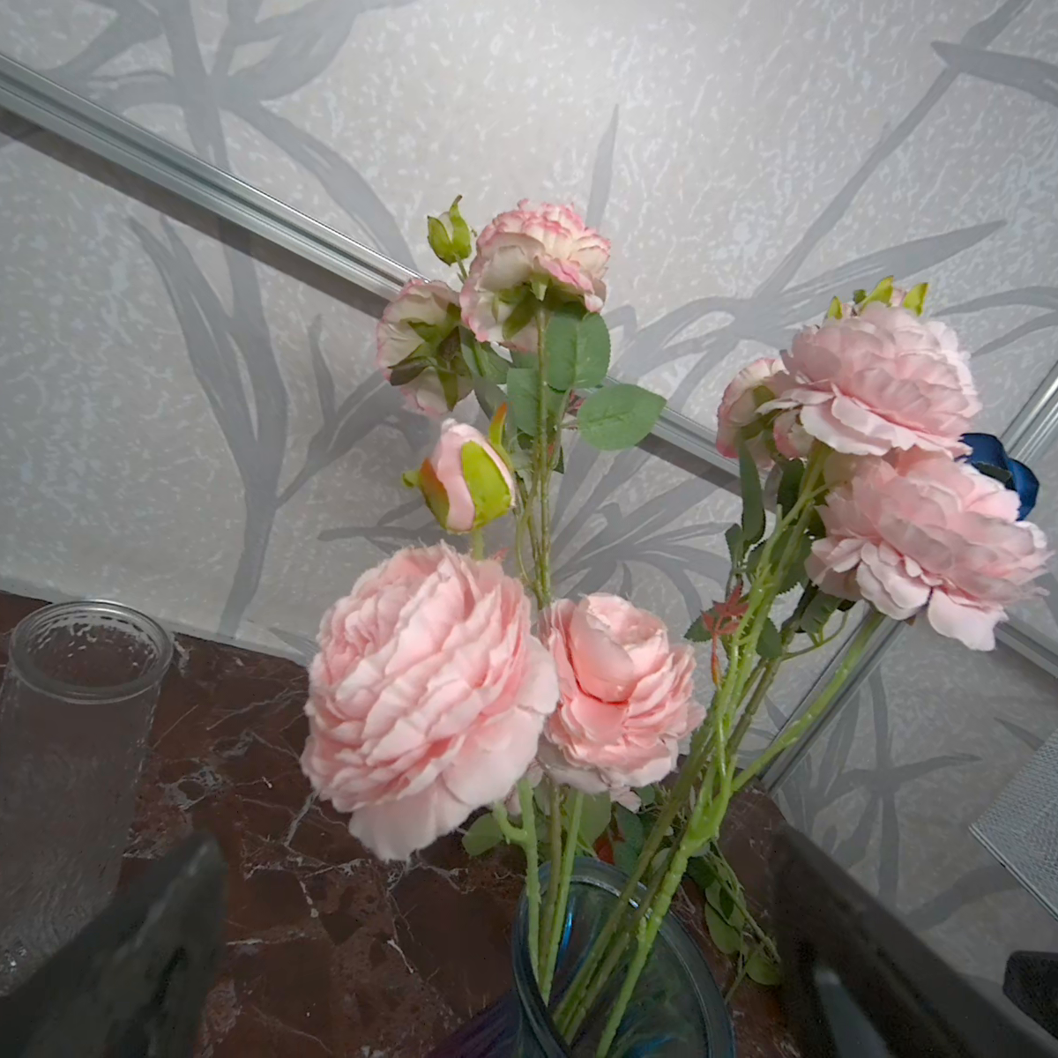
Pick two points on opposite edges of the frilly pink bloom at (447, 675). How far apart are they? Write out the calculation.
Physical size ≈ 6.7 cm
Edge pixels: (303, 769), (531, 621)
Apparent size = √((531 − 303)² + (769 − 621)²) = 272 px
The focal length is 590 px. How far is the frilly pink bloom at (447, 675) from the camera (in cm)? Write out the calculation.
Depth = focal length × physical size ÷ apparent size = 590 × 6.7 ÷ 272 = 14.5 cm
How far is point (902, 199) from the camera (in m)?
0.611
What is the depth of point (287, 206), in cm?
49.3
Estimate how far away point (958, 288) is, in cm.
66.6
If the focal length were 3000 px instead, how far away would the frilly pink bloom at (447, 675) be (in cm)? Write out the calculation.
Depth = focal length × physical size ÷ apparent size = 3000 × 6.7 ÷ 272 = 73.9 cm
